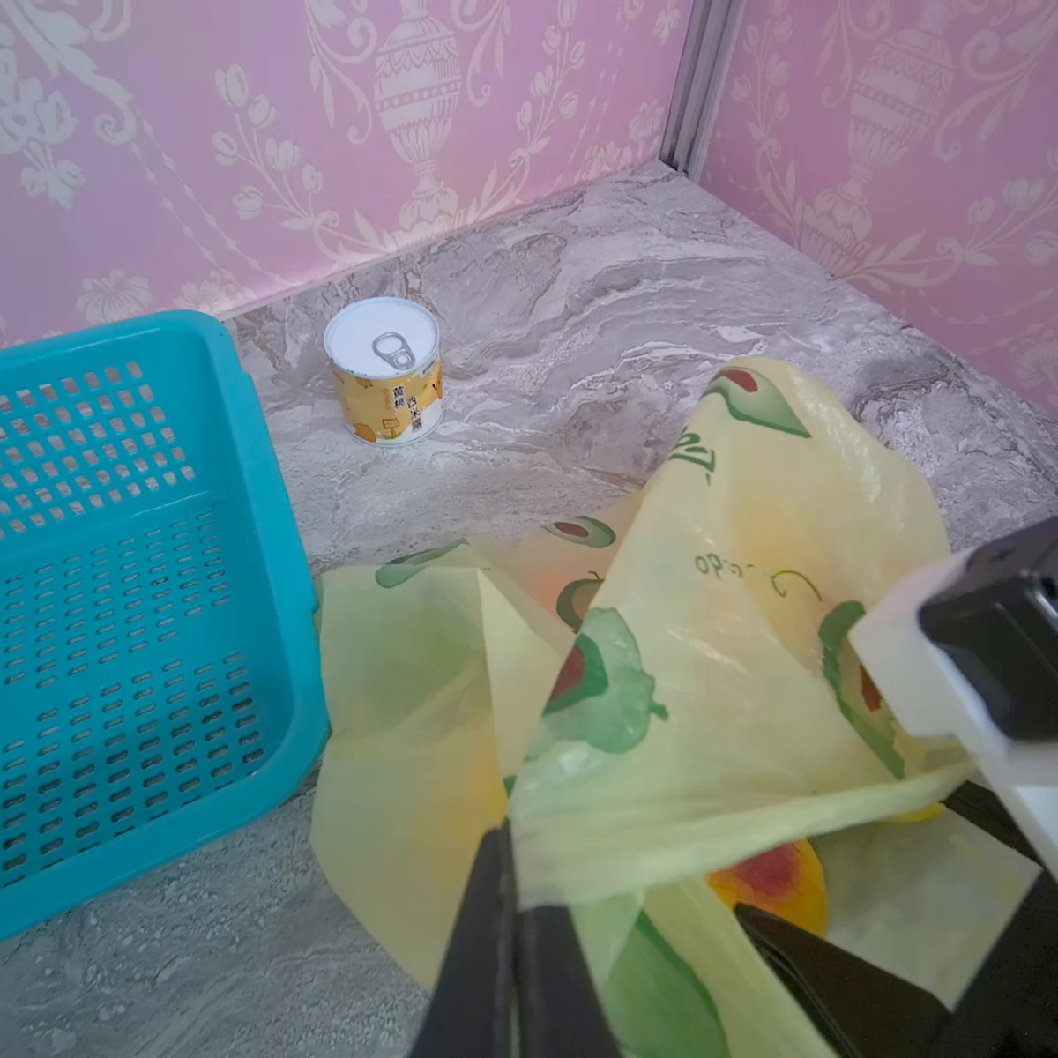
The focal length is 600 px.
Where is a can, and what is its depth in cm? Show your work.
Location: (384, 332)
Opposite edges: (334, 374), (440, 367)
Span in the image = √((440 − 334)² + (374 − 367)²) = 106 px
Physical span ≈ 6.7 cm
Distance = focal length × physical span ÷ span in the image = 600 × 6.7 ÷ 106 = 37.9 cm
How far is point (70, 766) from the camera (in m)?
0.29
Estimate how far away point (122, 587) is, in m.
0.35
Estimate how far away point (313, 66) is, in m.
0.44
